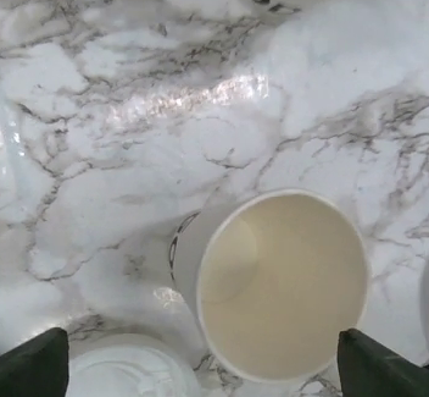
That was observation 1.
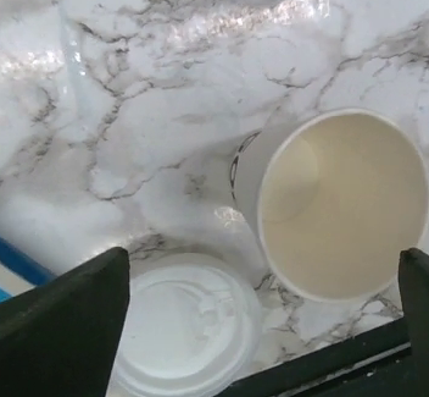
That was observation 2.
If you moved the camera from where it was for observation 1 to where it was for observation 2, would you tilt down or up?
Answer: Down
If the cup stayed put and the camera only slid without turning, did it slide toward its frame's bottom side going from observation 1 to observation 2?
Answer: Yes
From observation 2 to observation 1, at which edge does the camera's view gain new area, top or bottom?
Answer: Top
